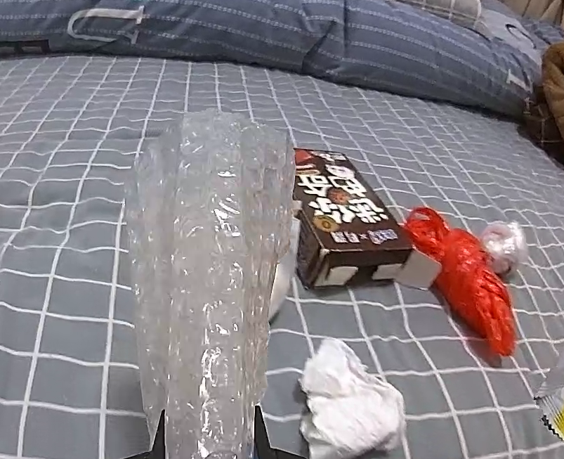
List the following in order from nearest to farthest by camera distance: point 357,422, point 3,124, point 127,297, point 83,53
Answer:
point 357,422 < point 127,297 < point 3,124 < point 83,53

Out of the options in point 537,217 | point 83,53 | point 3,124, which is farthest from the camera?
point 83,53

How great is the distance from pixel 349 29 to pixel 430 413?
773mm

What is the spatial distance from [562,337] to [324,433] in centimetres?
34.4

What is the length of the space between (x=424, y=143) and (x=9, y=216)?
2.112 feet

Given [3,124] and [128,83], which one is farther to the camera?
[128,83]

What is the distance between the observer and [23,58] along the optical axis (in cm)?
75.7

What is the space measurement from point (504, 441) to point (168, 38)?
0.831m

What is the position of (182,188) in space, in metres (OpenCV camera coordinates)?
(-0.029, -0.012, 0.125)

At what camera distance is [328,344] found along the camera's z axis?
271 mm

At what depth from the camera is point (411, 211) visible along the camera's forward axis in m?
0.476

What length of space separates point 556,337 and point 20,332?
1.659 feet

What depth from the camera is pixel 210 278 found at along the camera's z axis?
0.109m

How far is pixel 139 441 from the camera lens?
21.7 cm

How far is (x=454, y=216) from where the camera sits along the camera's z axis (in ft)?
1.704

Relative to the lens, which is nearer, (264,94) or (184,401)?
(184,401)

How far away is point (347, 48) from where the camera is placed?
2.767 feet

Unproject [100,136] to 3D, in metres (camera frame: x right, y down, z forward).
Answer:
(-0.222, -0.127, 0.507)

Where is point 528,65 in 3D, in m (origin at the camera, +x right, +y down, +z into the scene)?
(0.676, -0.476, 0.980)

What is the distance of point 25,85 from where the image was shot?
2.098 ft

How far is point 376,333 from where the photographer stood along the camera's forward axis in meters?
0.333

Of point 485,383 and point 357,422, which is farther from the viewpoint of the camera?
point 485,383

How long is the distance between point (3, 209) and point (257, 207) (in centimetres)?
34.1
